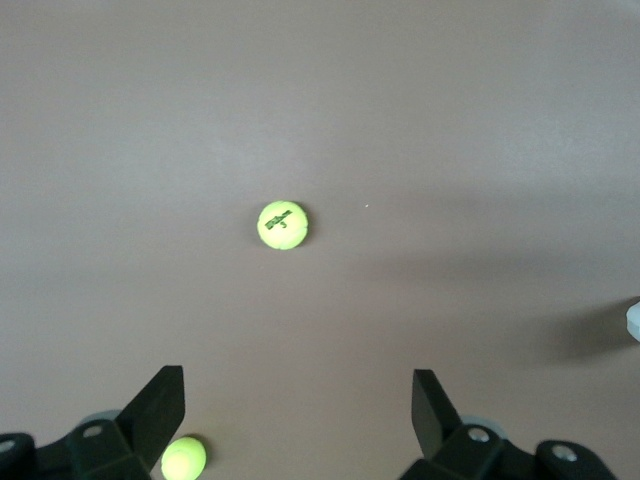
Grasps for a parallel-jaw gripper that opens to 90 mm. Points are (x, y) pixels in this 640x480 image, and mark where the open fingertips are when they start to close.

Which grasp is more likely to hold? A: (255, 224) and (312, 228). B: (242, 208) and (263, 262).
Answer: A

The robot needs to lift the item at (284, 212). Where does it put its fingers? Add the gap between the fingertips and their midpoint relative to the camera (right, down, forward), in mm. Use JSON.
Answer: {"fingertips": [[265, 199], [301, 250]], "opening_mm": 88, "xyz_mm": [-56, -27, 548]}

